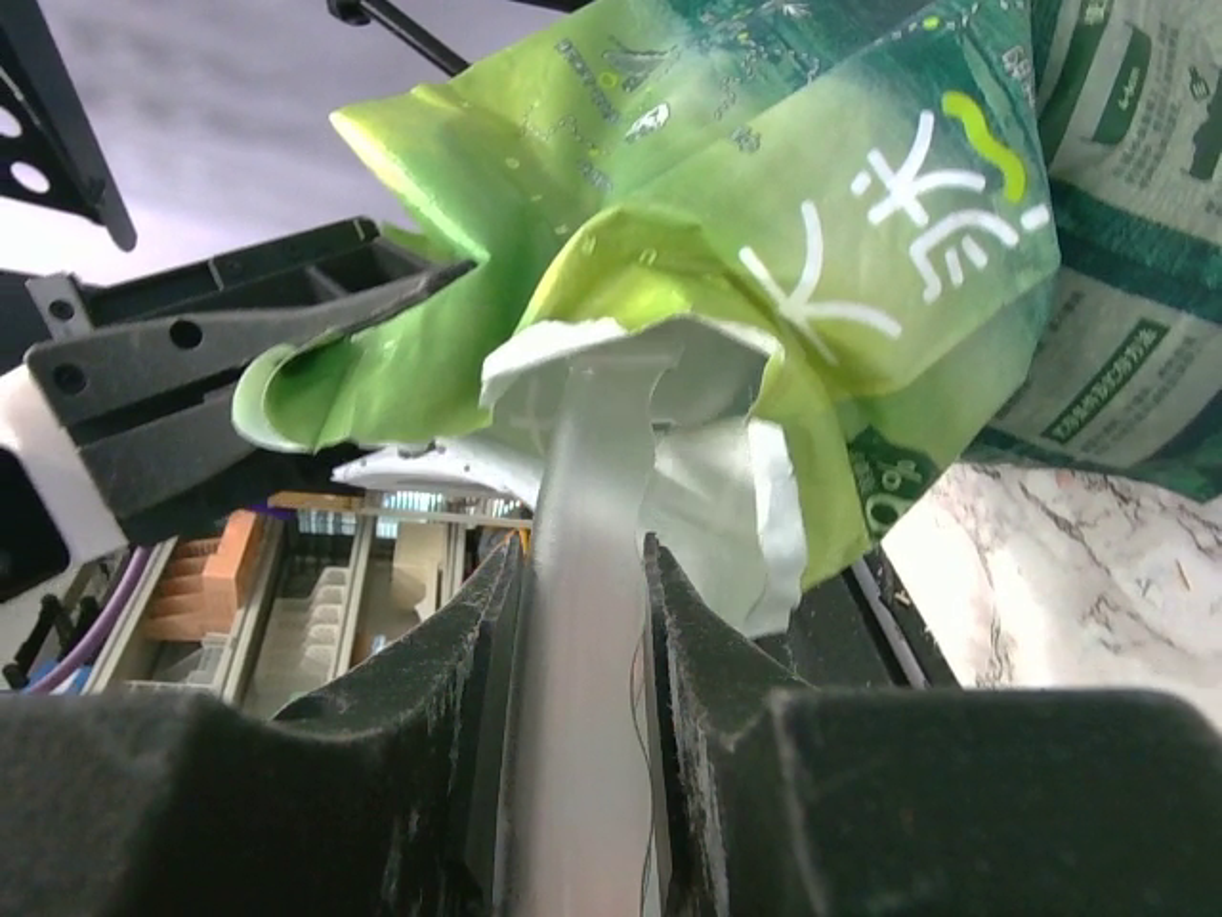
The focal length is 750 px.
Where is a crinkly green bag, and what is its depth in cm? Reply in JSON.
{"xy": [808, 176], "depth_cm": 14.6}
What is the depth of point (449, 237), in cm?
17.9
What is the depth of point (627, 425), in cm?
15.0
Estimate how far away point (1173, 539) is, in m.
0.21
